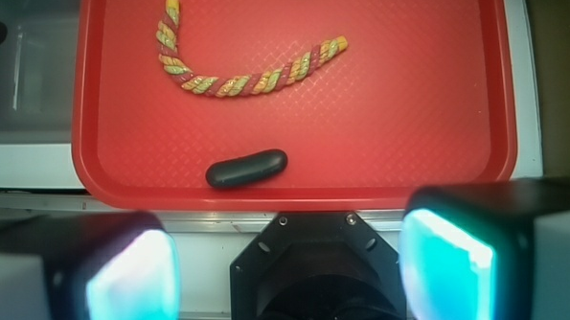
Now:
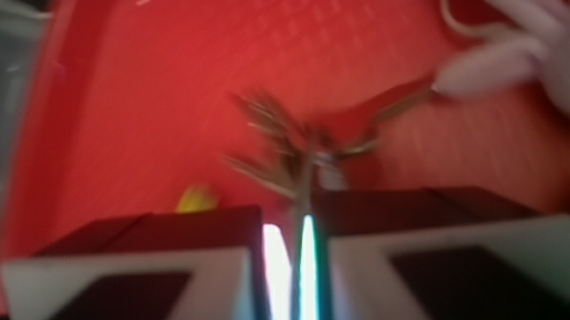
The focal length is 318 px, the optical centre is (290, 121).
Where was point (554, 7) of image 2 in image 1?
out of view
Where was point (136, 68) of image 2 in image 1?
out of view
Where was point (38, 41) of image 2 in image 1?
out of view
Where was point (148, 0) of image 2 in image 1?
out of view
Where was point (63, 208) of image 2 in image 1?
[107, 39]
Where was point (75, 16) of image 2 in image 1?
out of view
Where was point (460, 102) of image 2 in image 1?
out of view
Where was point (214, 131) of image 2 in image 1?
out of view
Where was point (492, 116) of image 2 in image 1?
out of view
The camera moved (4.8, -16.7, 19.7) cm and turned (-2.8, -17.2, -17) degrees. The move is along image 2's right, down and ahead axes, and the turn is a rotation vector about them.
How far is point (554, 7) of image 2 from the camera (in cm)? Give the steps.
Match in image 1: out of view, so can't triangulate
Depth by eye: about 7.0 cm
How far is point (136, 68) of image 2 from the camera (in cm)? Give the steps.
Match in image 1: out of view, so can't triangulate
Depth by eye: about 12.4 cm
